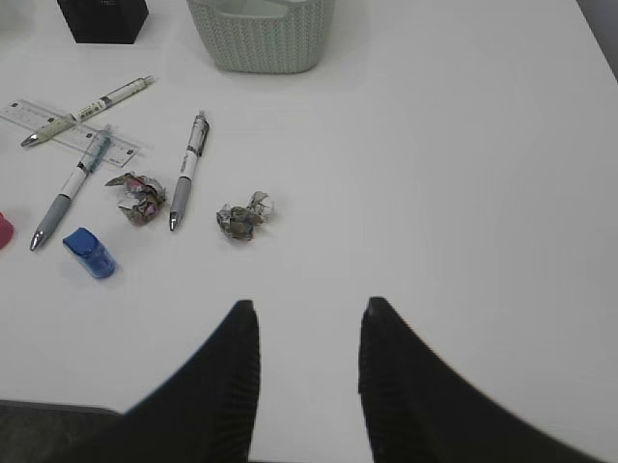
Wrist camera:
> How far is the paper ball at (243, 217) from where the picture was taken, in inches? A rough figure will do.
15 inches
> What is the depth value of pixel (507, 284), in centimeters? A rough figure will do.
37 centimeters
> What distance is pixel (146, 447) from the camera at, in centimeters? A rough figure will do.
6 centimeters
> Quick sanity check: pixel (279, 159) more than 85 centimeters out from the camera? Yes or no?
No
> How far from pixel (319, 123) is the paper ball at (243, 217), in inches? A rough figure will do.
6 inches
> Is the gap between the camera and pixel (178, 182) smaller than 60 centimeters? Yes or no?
Yes
